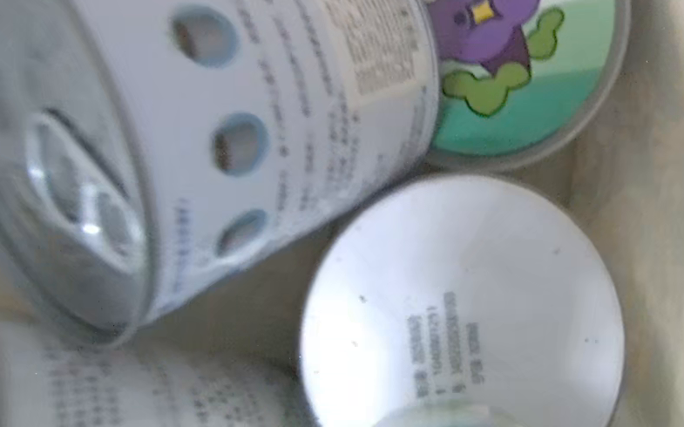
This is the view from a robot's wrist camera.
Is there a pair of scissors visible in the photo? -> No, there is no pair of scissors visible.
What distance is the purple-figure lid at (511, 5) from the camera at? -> 15.1 cm
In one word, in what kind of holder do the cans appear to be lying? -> Box
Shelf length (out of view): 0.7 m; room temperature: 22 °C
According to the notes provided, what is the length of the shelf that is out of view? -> The shelf is 0.7 m long.
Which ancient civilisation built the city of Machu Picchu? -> Machu Picchu was built by the Inca civilisation.
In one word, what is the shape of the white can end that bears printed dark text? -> Round
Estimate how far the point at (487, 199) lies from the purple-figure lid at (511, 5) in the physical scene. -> 5.0 cm
